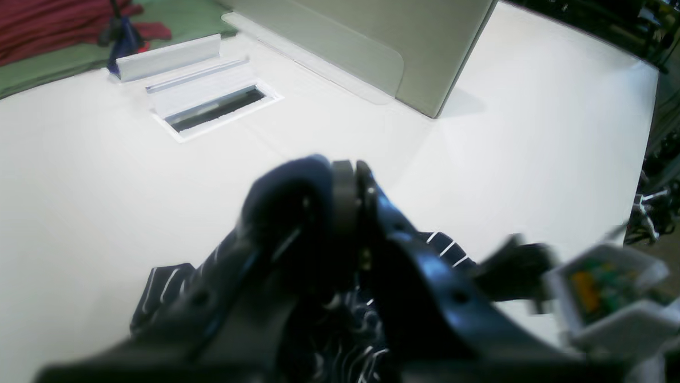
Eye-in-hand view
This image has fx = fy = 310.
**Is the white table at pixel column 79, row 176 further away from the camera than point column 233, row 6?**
No

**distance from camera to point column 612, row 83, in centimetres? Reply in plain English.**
The estimated depth of point column 612, row 83 from the camera is 83.9 cm.

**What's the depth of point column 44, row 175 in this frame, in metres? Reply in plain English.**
Looking through the camera, point column 44, row 175 is about 0.438 m away.

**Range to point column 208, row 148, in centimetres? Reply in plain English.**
Looking through the camera, point column 208, row 148 is about 51.3 cm away.

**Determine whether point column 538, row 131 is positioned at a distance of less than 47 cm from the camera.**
No

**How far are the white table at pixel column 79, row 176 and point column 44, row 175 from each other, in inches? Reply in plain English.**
The distance of the white table at pixel column 79, row 176 from point column 44, row 175 is about 1.8 in.

